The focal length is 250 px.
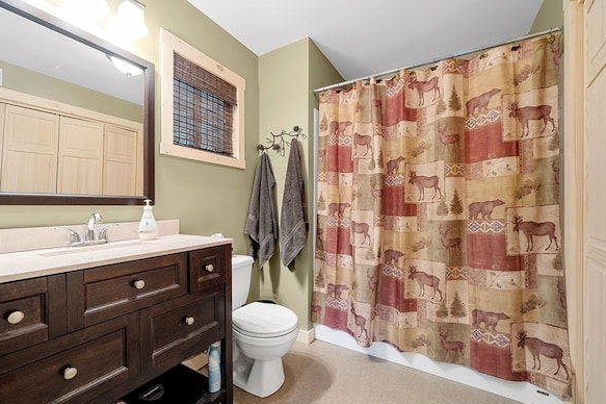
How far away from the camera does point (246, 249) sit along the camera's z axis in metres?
2.15

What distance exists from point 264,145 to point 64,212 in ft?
4.81

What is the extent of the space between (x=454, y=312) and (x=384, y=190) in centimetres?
91

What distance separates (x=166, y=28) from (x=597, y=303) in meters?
2.66

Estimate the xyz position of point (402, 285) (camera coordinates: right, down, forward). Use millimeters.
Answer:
(691, 587, 1796)

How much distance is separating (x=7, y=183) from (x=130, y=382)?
922 mm

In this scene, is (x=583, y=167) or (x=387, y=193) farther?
(x=387, y=193)

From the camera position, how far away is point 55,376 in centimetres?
74

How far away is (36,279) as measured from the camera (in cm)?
70

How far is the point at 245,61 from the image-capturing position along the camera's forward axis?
2176 mm

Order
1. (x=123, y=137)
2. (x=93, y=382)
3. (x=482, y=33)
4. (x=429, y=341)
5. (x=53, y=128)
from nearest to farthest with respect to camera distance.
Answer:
(x=93, y=382), (x=53, y=128), (x=123, y=137), (x=429, y=341), (x=482, y=33)

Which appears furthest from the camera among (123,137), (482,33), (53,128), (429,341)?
(482,33)

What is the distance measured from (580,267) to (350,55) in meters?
2.20

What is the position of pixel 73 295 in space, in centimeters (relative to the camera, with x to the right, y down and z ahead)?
(-72, 29, 77)

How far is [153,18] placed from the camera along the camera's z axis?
58.9 inches

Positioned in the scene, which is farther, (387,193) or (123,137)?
(387,193)

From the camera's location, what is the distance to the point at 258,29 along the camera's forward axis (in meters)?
1.99

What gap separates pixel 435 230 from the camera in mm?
1693

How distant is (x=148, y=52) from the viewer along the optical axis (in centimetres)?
147

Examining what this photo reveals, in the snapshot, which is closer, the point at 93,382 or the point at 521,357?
the point at 93,382

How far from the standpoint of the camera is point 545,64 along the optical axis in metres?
1.46

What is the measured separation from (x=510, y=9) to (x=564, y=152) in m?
1.15

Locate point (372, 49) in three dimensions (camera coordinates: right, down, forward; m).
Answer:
(0.60, -1.34, 2.28)
